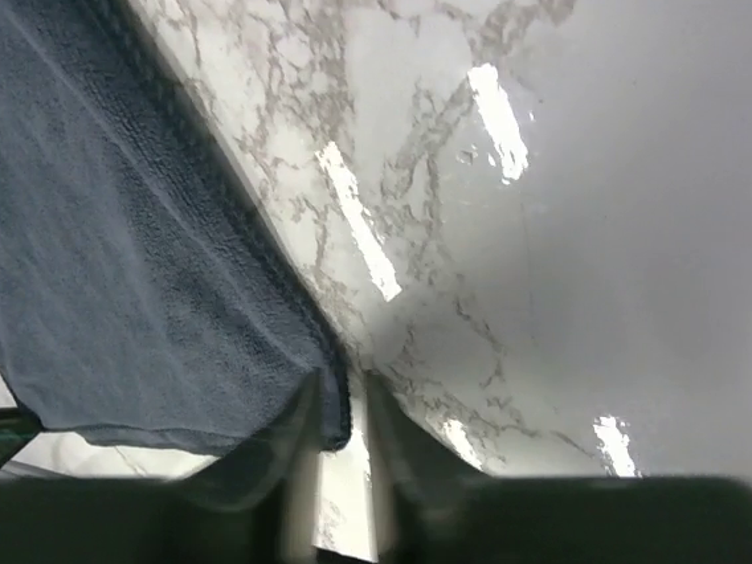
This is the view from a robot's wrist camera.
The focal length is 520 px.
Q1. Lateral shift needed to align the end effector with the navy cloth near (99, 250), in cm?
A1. Left: 8.9 centimetres

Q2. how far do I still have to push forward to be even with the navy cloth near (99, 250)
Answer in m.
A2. About 0.059 metres

